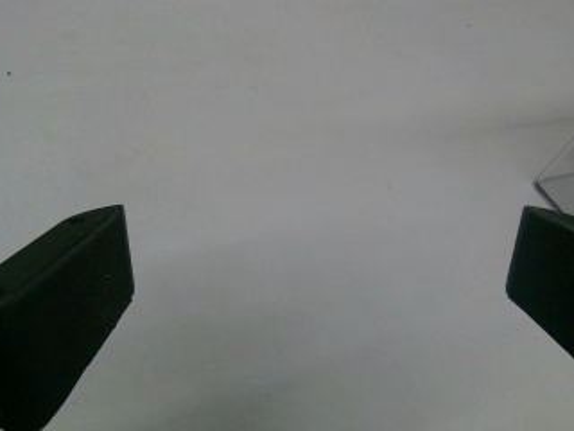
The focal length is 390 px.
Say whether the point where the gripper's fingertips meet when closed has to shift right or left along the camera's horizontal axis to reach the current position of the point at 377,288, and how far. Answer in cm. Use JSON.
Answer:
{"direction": "right", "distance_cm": 2.9}

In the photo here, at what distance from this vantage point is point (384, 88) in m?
0.26

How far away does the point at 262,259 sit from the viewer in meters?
0.17

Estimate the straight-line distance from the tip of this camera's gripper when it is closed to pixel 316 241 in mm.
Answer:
70

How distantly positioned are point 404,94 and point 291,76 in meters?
0.08

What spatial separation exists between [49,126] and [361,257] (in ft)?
0.57

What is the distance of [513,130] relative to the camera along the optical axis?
25.4 centimetres

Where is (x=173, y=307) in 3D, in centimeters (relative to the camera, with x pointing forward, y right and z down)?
(15.5, -4.5, 3.7)

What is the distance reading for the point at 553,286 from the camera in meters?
0.08

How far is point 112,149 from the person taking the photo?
20.0cm

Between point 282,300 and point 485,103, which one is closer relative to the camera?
point 282,300

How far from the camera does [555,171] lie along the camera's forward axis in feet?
0.72

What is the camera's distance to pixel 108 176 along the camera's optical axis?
190 millimetres

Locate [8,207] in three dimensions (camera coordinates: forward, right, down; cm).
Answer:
(17.3, -12.3, -0.4)

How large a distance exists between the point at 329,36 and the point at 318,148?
122 millimetres

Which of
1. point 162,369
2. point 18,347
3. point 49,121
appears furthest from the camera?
point 49,121

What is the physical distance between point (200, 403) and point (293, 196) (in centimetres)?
10.3

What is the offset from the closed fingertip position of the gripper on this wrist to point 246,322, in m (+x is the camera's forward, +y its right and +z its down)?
(0.043, -0.028, 0.035)

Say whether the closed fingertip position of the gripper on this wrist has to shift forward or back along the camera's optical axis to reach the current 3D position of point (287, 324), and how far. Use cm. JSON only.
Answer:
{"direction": "forward", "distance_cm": 4.4}

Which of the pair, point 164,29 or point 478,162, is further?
point 164,29

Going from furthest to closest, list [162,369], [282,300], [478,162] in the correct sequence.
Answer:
[478,162]
[282,300]
[162,369]

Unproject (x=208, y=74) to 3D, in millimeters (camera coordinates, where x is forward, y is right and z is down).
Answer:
(247, -49, -89)

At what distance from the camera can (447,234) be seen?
195 mm

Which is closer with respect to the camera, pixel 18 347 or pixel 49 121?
pixel 18 347

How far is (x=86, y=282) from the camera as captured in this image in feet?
0.24

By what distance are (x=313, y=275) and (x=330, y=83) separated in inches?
5.69

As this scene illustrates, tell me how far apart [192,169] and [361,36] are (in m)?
0.19
